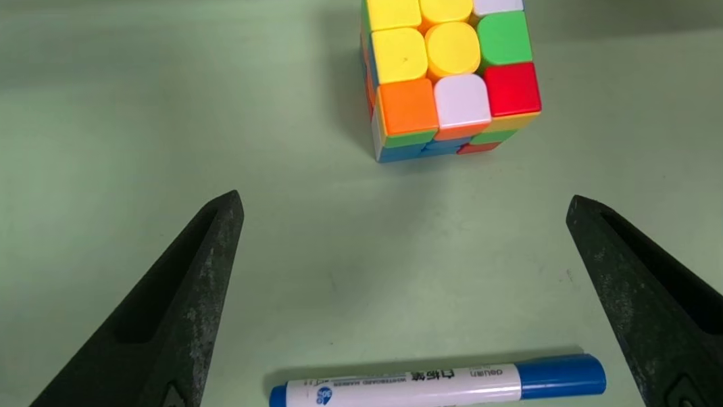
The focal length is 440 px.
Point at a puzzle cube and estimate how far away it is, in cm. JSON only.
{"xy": [445, 41], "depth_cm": 15.0}
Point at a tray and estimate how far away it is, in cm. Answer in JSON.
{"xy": [145, 95], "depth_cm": 20.0}
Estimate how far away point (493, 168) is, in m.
0.21
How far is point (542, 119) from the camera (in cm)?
21.0
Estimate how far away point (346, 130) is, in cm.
20.4
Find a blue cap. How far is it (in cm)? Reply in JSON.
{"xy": [568, 376], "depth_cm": 18.8}
